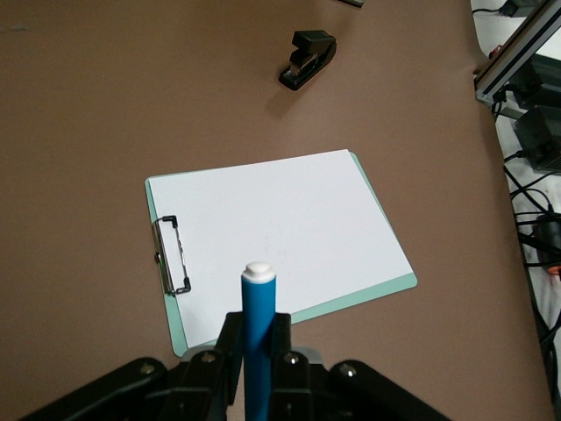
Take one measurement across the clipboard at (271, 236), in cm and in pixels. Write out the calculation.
True span: about 30.7 cm
Opposite edges: (160, 268), (380, 205)
Span in pixels = sqrt((380 - 160)^2 + (268 - 205)^2) = 229 px
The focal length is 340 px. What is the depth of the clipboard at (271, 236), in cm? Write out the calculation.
Distance from the camera = focal length * true span / span in pixels = 340 * 30.7 / 229 = 45.6 cm
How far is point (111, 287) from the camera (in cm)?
35.7
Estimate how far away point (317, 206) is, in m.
0.465
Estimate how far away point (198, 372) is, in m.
0.111
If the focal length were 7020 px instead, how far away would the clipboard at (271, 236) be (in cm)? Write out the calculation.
Distance from the camera = focal length * true span / span in pixels = 7020 * 30.7 / 229 = 941.1 cm
